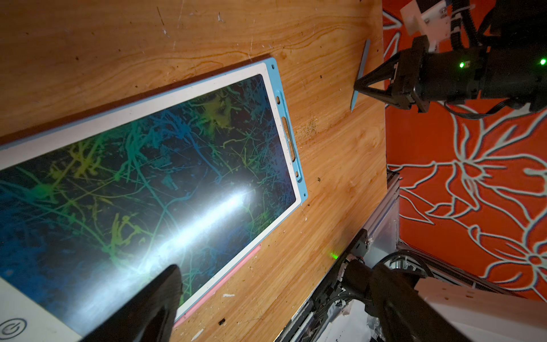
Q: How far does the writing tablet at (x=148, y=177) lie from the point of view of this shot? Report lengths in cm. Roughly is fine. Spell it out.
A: Sixteen centimetres.
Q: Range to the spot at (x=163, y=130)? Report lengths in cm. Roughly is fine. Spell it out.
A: Sixteen centimetres.
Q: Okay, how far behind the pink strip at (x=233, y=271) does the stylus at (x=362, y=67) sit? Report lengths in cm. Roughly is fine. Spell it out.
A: Eleven centimetres.
